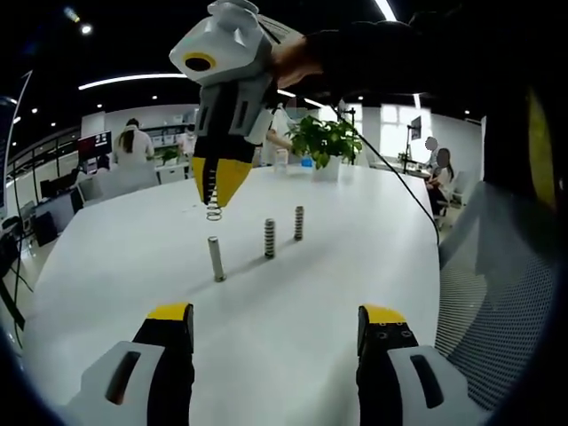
Operator: Estimate the camera's range to the point at (327,143). Measure in inches. Round it.
Robot: Around 31 in
Operator: The bare pin at (215,257) closer than 5.9 in to the lens?
Robot: No
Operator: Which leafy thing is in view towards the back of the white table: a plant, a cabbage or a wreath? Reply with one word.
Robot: Plant
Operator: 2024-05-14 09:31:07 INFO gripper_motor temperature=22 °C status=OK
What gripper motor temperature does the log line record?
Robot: The log line records a gripper motor temperature of 22 °C.
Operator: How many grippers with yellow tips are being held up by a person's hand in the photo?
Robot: Just one
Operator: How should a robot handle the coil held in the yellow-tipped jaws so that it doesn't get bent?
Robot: Grip it lightly and keep it upright while lowering it straight down.
